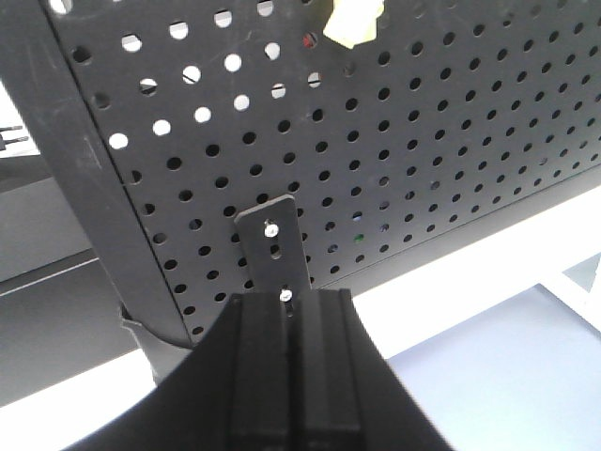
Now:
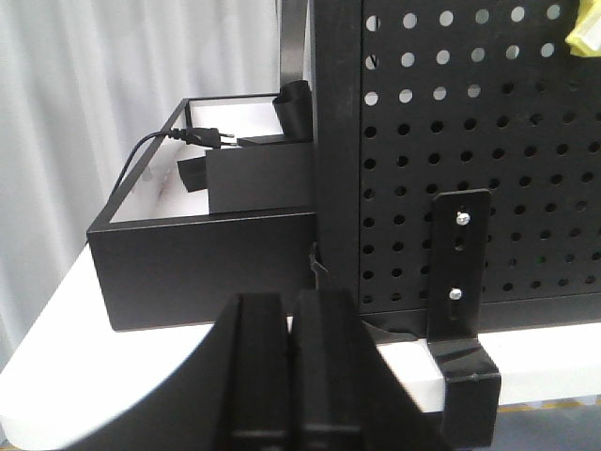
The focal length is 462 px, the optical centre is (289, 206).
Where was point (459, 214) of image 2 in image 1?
[266, 227]
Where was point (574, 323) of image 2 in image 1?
[402, 274]
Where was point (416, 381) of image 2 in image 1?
hidden
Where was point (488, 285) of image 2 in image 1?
[316, 274]
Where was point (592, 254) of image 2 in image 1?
[404, 217]
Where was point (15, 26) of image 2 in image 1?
out of view
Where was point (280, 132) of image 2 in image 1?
hidden
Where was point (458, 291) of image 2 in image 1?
[288, 292]
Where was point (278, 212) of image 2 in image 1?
[69, 264]
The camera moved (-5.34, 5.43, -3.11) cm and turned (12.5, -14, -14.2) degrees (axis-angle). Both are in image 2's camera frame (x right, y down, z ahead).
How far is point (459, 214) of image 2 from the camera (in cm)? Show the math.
Match in image 1: (266, 227)
Lens distortion: small
Corrected for the turn = (266, 227) rotated by (-12.5, 14, 14.2) degrees = (363, 339)
Disparity in y = 339 - 214 = 125 px
Pixels from centre = 339 - 206 = 133 px
Depth = (focal length × move down - pixels from centre × move ahead) / disparity = (462 × 5.43 - 133 × (-3.11)) / 125 = (2508.66 - (-413.63)) / 125 = 2922.29 / 125 = 23.4 cm
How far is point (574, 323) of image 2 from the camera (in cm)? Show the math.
Match in image 1: (402, 274)
Lens distortion: small
Corrected for the turn = (402, 274) rotated by (-12.5, 14, 14.2) degrees = (506, 440)
Disparity in y = 440 - 323 = 117 px
Pixels from centre = 440 - 206 = 234 px
Depth = (focal length × move down - pixels from centre × move ahead) / disparity = (462 × 5.43 - 234 × (-3.11)) / 117 = (2508.66 - (-727.74)) / 117 = 3236.4 / 117 = 27.7 cm
